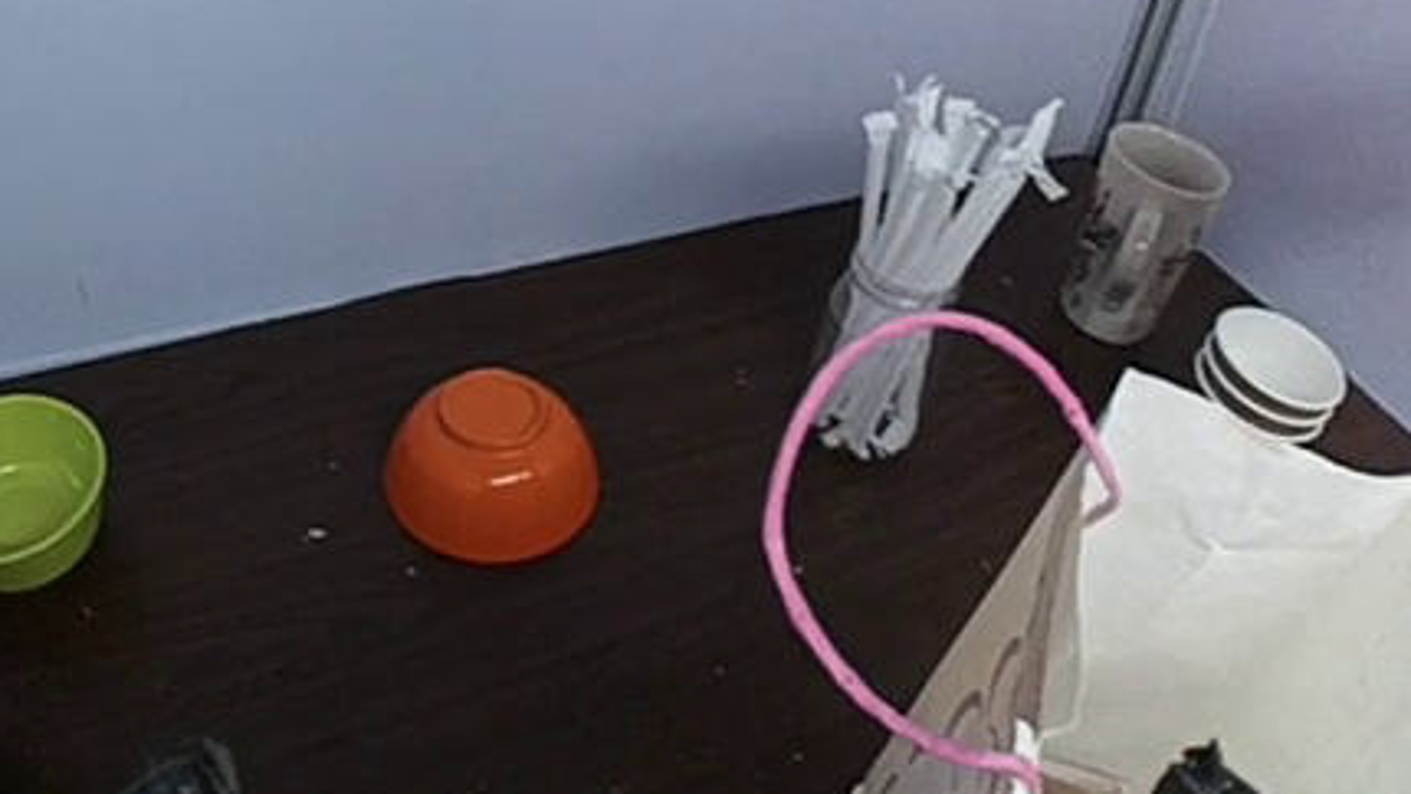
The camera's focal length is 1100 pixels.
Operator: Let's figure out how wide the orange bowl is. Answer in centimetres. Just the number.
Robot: 11
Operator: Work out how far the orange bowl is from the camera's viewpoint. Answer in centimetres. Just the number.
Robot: 54
